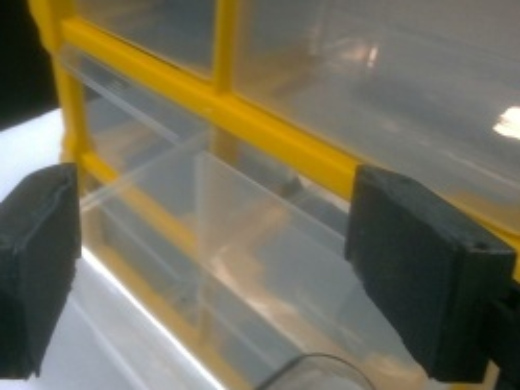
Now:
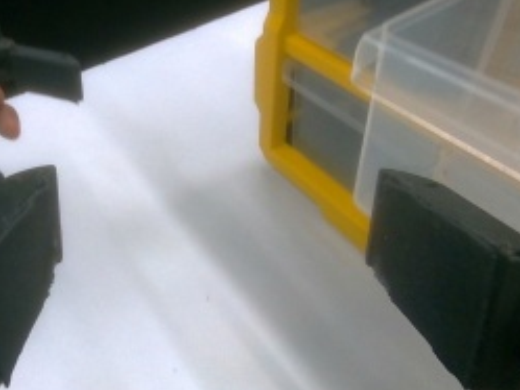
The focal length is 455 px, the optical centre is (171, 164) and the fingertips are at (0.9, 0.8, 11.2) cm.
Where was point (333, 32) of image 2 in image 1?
[122, 150]
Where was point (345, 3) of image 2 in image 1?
[130, 123]
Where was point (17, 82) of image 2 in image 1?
out of view
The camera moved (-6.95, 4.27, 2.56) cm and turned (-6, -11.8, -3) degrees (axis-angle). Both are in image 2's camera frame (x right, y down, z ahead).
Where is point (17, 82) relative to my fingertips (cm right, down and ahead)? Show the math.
Same point in image 1: out of view, so can't triangulate
Depth ≈ 25.0 cm
Right of the camera = (x − centre x) × depth ÷ focal length = (17 − 171) × 25.0 ÷ 455 = -8.5 cm
Down from the camera = (y − centre y) × depth ÷ focal length = (82 − 164) × 25.0 ÷ 455 = -4.5 cm
From the fingertips = (right, down, depth) − fingertips = (-8.5, -4.5, 25.0) − (0.9, 0.8, 11.2) = (-9.4, -5.3, 13.8) cm
If I closed now, would that point be between the fingertips? no
